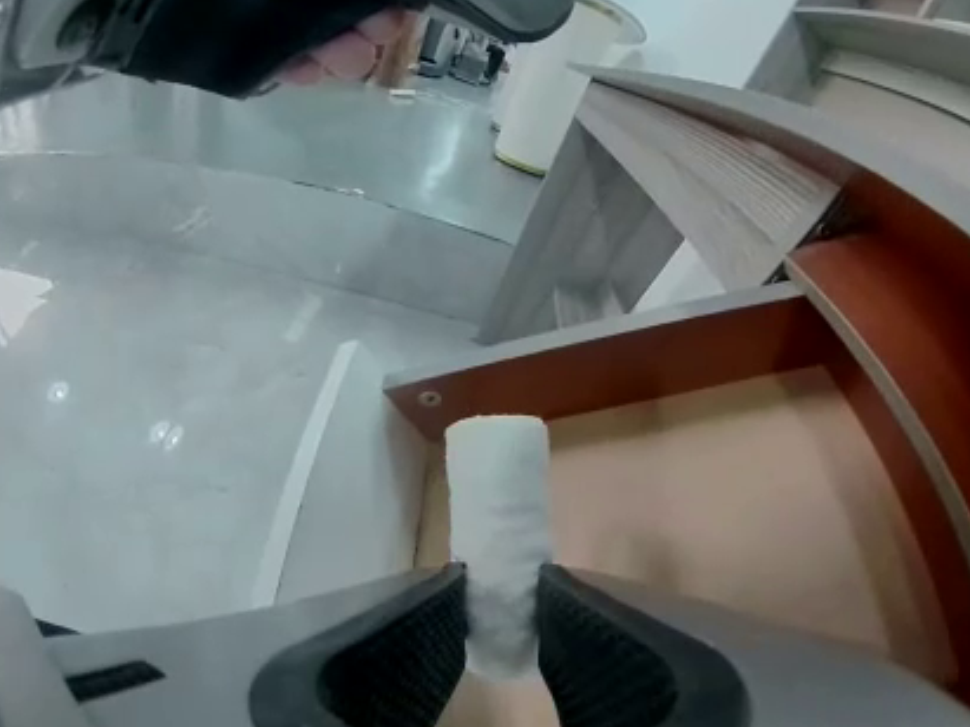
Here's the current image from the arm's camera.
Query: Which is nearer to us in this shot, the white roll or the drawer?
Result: white roll
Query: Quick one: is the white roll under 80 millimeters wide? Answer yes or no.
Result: Yes
